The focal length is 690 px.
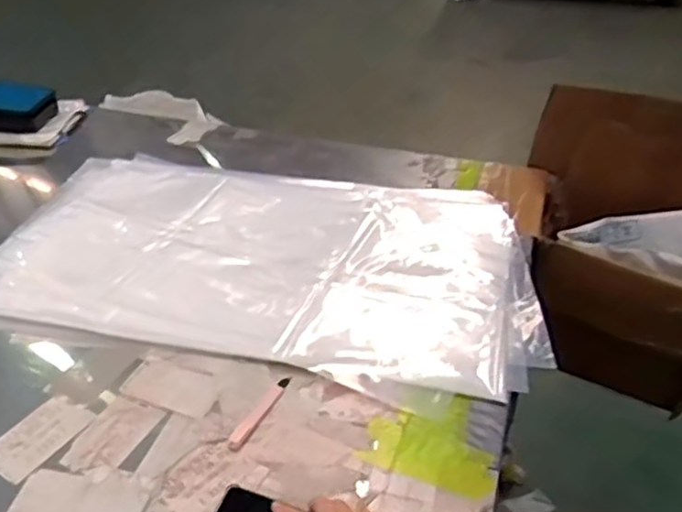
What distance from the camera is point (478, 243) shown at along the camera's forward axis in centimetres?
114.7

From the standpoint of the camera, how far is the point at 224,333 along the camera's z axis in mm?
973

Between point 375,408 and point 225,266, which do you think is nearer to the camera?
point 375,408

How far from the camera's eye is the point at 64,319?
3.179ft

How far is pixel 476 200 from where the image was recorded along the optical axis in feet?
4.06

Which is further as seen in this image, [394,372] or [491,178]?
[491,178]

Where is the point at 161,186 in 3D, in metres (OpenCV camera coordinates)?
(-0.333, -0.129, 1.269)

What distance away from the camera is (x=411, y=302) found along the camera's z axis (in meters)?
1.02

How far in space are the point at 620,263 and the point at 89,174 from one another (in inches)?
39.30

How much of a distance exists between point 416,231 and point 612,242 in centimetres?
40.8

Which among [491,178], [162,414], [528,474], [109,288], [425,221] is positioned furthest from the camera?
[528,474]

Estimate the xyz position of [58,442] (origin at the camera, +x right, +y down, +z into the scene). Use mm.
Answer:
(-337, 223, 796)

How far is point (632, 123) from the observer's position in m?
1.31

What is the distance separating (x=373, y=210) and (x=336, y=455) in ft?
1.70

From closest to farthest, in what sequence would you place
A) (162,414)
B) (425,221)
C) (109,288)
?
(162,414), (109,288), (425,221)

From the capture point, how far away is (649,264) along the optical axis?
1.26 meters

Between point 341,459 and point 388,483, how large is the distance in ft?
0.20

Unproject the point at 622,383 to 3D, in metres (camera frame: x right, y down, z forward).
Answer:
(0.511, 0.233, 1.306)

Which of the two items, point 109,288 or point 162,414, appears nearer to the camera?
point 162,414

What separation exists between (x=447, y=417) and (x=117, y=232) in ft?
2.04

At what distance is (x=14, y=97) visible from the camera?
139.0 cm

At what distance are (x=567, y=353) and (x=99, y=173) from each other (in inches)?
37.08

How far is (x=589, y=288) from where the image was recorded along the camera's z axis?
1.23 metres
